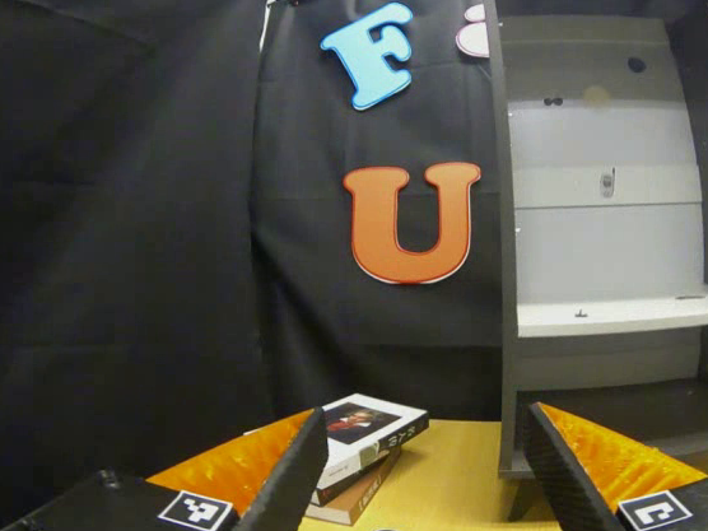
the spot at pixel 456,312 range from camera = 30.9 inches
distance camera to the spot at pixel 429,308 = 31.8 inches
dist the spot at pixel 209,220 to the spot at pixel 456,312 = 22.6 inches
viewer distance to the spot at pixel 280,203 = 36.2 inches
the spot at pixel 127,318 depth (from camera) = 29.6 inches
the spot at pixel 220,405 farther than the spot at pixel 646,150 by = 12.9 inches
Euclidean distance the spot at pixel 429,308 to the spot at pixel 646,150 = 21.1 inches
